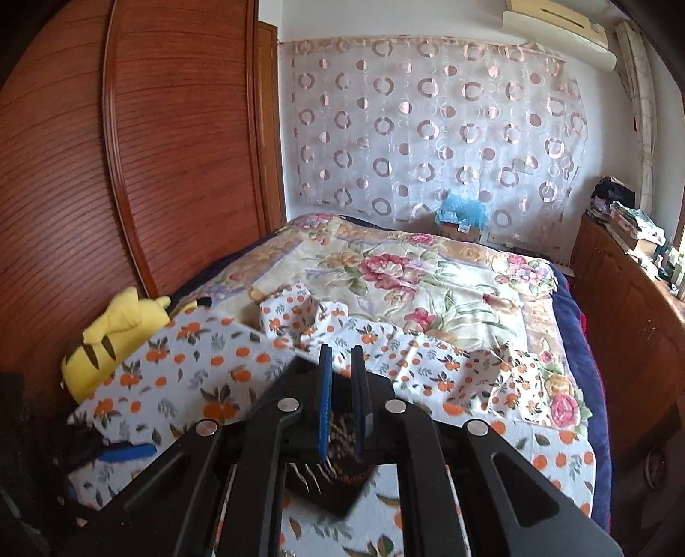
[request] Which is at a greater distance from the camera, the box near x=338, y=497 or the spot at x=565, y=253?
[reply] The spot at x=565, y=253.
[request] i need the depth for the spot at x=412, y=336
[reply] 713 mm.
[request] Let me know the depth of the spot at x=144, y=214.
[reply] 689 mm.
